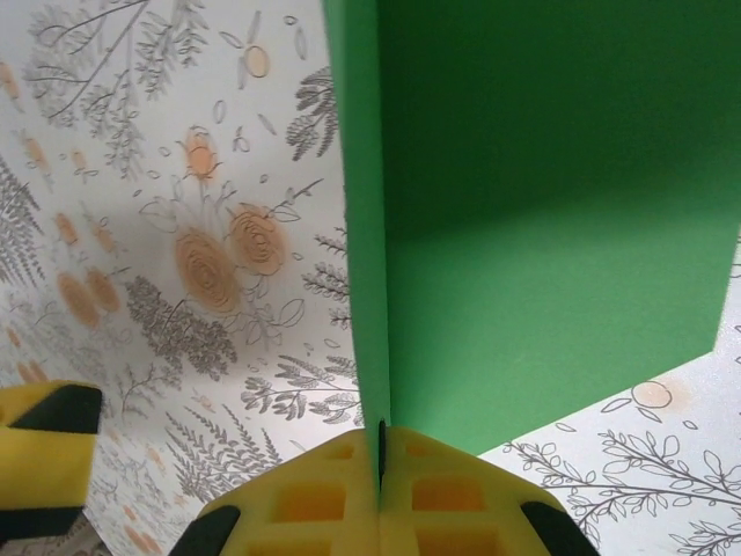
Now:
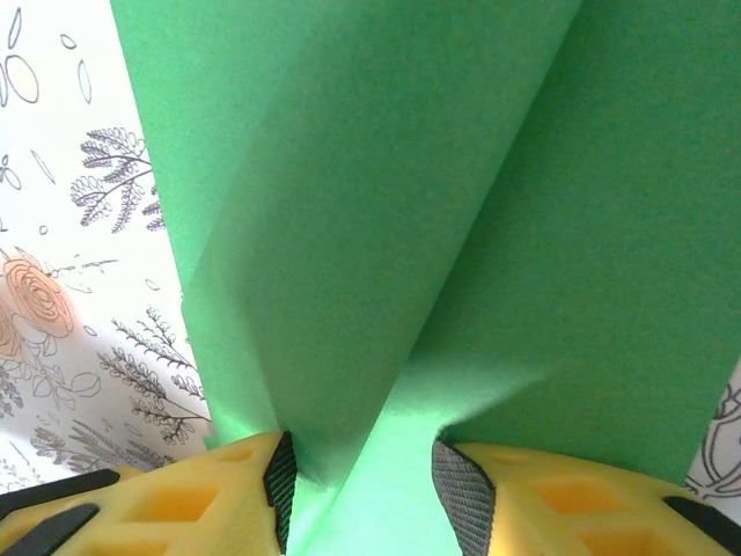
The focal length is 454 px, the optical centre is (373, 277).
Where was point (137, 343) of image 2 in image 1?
[336, 250]
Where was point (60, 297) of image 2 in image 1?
[274, 234]
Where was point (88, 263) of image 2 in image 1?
[298, 192]
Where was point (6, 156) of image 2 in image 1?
[240, 128]
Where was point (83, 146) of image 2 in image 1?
[298, 93]
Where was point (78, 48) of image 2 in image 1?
[297, 21]
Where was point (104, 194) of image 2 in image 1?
[313, 126]
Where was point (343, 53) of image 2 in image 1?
out of view
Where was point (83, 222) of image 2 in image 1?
[296, 158]
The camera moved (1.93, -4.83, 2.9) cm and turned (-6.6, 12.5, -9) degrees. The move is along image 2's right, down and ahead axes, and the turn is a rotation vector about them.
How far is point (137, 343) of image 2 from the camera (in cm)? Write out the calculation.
Same point in image 1: (336, 250)
Lens distortion: small
With the camera's turn undone = (336, 250) rotated by (6.6, -12.5, 9) degrees = (241, 181)
Parallax in y = 181 - 343 = -162 px
Pixels from centre = 181 - 277 = -96 px
Depth = (focal length * move down - pixels from centre * move ahead) / parallax = (454 * (-4.83) - (-96) * 2.9) / (-162) = (-2192.82 - (-278.4)) / (-162) = -1914.42 / (-162) = 11.8 cm
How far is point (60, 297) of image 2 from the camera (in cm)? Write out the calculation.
Same point in image 1: (274, 234)
Lens distortion: small
With the camera's turn undone = (274, 234) rotated by (6.6, -12.5, 9) degrees = (174, 150)
Parallax in y = 150 - 297 = -147 px
Pixels from centre = 150 - 277 = -127 px
Depth = (focal length * move down - pixels from centre * move ahead) / parallax = (454 * (-4.83) - (-127) * 2.9) / (-147) = (-2192.82 - (-368.3)) / (-147) = -1824.52 / (-147) = 12.4 cm
